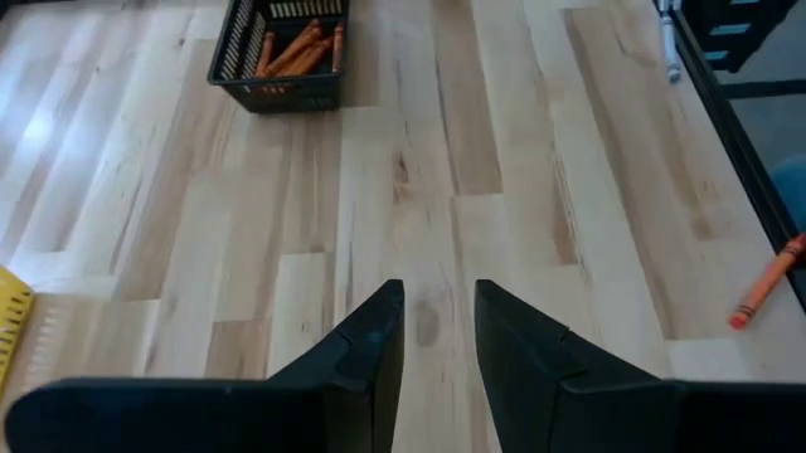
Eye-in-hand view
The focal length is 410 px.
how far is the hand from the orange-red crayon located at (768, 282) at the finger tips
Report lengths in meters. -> 0.285
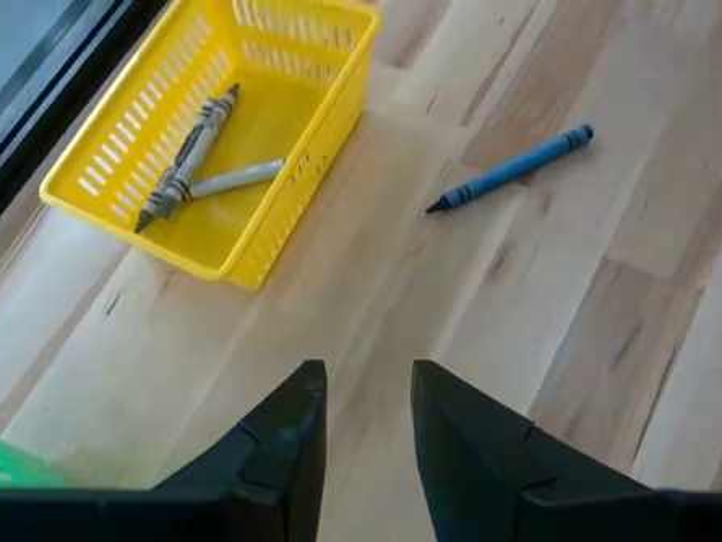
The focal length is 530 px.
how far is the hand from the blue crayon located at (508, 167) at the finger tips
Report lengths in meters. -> 0.192
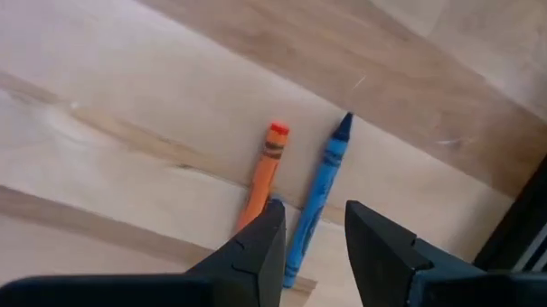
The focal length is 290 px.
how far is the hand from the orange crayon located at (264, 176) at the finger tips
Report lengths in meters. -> 0.035
